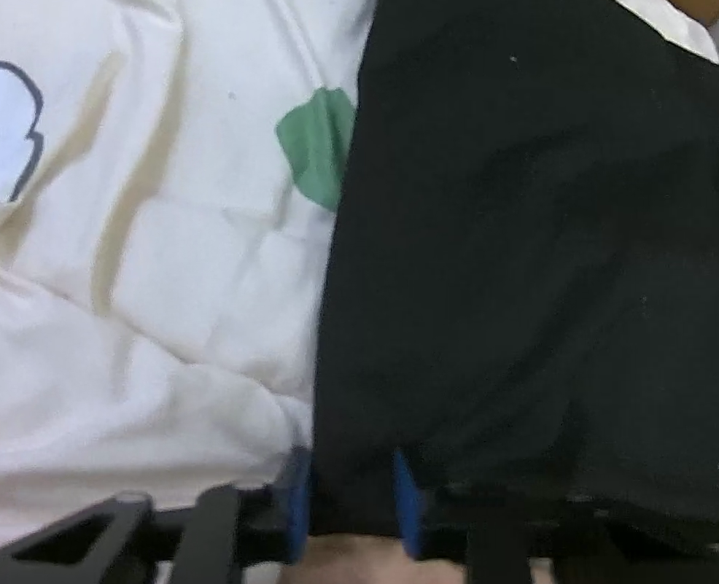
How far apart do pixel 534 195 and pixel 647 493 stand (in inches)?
5.05

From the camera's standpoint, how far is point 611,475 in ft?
0.57

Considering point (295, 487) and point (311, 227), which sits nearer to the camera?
point (295, 487)

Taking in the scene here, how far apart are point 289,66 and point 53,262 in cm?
13.4

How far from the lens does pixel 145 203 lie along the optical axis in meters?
0.17

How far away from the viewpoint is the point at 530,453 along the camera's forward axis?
166 mm

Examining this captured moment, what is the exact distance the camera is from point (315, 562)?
142 mm

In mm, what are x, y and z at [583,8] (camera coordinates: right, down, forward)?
(136, -176, 273)

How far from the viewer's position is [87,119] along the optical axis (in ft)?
0.59

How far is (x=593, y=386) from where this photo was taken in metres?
0.19

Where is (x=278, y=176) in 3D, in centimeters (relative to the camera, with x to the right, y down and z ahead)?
(-3.0, -4.4, 19.8)

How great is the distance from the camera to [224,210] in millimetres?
184

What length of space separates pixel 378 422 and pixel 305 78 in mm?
153

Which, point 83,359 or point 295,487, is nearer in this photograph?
point 295,487

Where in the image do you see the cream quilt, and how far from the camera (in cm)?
(28, 294), 14.5 cm

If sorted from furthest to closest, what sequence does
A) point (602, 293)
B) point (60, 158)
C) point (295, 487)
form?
point (602, 293) → point (60, 158) → point (295, 487)

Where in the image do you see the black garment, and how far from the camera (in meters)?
(560, 229), 0.207 meters

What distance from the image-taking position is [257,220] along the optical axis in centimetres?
18.6

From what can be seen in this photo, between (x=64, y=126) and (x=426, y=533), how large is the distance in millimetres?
186
